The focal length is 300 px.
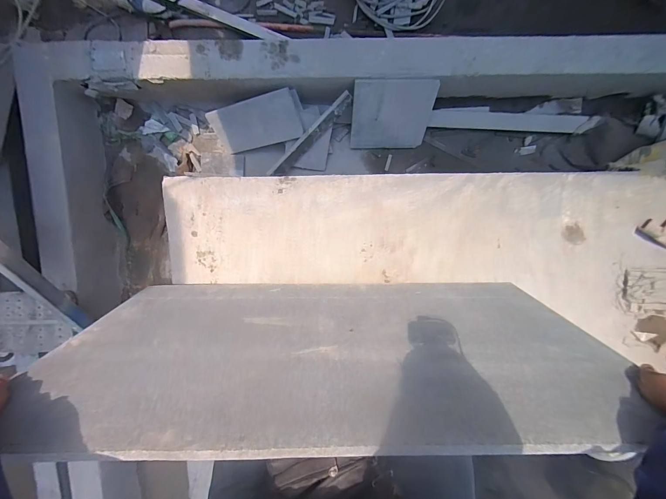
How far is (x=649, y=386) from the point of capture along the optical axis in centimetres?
50.7

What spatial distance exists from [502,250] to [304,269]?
696mm

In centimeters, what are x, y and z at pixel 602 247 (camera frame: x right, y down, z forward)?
(93.5, -0.5, 105.6)

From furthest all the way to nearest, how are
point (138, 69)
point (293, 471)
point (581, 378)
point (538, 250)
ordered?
point (538, 250) > point (138, 69) > point (581, 378) > point (293, 471)

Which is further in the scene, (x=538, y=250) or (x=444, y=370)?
(x=538, y=250)

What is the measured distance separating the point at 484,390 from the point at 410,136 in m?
0.920

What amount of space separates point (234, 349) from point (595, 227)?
1221 millimetres

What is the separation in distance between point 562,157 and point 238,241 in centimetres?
127.4

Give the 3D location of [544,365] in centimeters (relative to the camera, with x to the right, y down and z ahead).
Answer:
(41.0, 22.4, 58.9)

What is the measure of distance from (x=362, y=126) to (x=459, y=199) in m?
0.433

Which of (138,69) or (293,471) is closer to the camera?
(293,471)

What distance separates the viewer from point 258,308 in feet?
2.635

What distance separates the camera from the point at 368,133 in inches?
44.62

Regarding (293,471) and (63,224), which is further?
(63,224)

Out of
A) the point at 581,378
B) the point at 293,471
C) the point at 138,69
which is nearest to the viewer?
the point at 293,471

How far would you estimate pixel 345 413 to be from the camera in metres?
0.476

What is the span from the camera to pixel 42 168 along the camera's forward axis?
1005 mm

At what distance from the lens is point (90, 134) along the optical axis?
3.586 ft

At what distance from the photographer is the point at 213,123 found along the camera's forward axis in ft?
3.659

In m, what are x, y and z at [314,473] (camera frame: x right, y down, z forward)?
(-0.026, 0.318, 0.431)

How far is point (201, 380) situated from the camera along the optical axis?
0.542 m

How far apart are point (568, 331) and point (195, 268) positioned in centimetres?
110.5

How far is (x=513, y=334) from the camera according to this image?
0.698m
